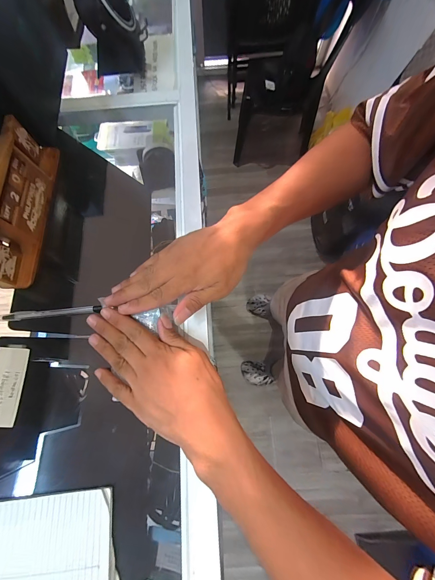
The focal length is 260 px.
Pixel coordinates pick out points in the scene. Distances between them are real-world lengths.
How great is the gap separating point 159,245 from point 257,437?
1.057 meters

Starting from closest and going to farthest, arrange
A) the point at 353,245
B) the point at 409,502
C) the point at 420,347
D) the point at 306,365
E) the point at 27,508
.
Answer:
the point at 420,347 < the point at 409,502 < the point at 27,508 < the point at 306,365 < the point at 353,245

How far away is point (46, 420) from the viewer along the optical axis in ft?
1.832

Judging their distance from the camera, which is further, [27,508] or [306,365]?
[306,365]

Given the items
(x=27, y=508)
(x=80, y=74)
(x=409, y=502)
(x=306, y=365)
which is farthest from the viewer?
(x=80, y=74)

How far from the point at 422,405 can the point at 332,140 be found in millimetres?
309

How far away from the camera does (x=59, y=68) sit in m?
0.431

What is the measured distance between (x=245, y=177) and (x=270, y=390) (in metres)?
1.275

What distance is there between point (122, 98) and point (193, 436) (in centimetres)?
54.7

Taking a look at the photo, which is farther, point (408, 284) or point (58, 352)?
point (58, 352)

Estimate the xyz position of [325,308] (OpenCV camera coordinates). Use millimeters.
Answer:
(137, 23, 348)

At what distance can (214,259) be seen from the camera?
0.308m

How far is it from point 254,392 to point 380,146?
1.165 meters

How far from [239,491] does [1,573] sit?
9.72 inches

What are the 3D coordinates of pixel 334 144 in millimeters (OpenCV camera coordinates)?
(148, -186, 336)

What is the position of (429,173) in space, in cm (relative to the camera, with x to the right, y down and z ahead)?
(17.7, -9.8, 22.6)

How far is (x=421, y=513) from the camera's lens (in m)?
0.228

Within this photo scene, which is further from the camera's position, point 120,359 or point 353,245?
point 353,245

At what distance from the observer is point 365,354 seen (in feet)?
0.865

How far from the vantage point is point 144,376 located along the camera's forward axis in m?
0.282

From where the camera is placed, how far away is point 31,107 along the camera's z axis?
393 millimetres

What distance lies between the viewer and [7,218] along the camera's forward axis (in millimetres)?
321

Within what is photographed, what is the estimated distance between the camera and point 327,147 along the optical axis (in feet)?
1.108
